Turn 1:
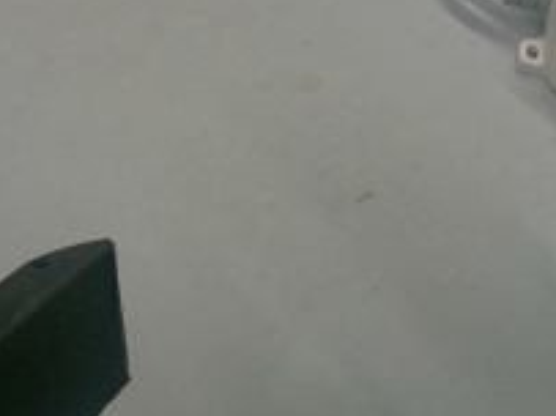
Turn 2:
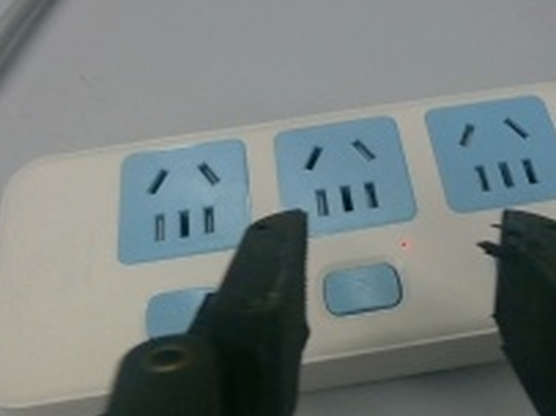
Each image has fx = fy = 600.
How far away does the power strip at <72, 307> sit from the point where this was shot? 149 millimeters
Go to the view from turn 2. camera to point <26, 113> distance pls 226 millimeters
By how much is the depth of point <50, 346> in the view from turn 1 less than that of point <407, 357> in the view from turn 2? 60 millimeters
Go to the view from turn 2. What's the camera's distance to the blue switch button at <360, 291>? 139 millimeters
